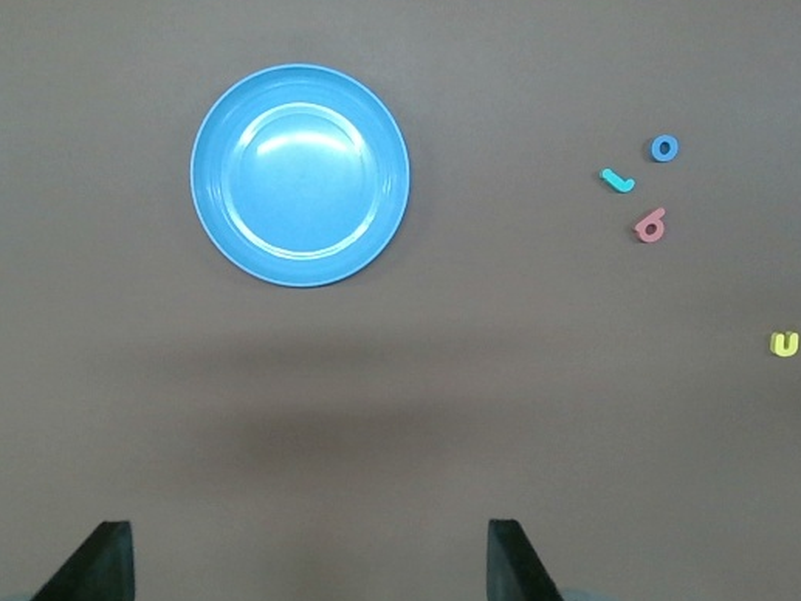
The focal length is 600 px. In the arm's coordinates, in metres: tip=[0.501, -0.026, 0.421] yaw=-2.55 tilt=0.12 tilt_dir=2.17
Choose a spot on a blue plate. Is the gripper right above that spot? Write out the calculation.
Blue plate: at (299, 160)
Going straight down, the gripper lands at: (338, 281)
Gap right in the picture ≈ -0.034 m
Gap up in the picture ≈ 0.112 m
Picture right, in the arm's axes = (cos(yaw), sin(yaw)) = (cos(-2.55), sin(-2.55)) = (-0.830, -0.558)
Picture up, in the arm's axes = (-sin(yaw), cos(yaw)) = (0.558, -0.830)
Move = gap right * picture right + gap up * picture up = -0.034 * (-0.830, -0.558) + 0.112 * (0.558, -0.830) = (0.091, -0.074) m
Goal = tip + move = (0.501, -0.026) + (0.091, -0.074) = (0.592, -0.100) m
Length of the move = sqrt(0.091^2 + (-0.074)^2) = 0.117 m
Lined up (within 0.02 m)? 0.117 >= 0.02, so no
